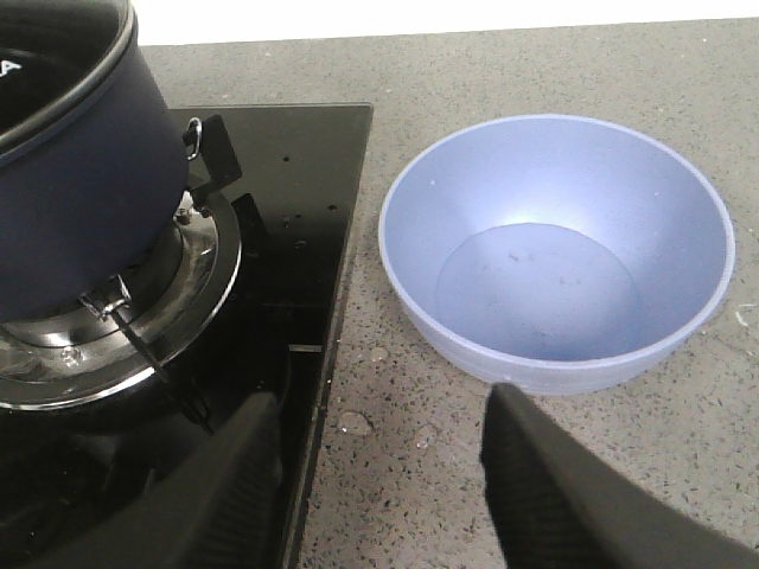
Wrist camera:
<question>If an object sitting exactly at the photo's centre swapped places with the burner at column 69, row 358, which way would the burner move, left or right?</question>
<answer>right</answer>
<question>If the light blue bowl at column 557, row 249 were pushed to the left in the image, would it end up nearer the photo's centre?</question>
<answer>yes</answer>
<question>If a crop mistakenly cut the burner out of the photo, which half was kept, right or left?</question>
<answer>right</answer>
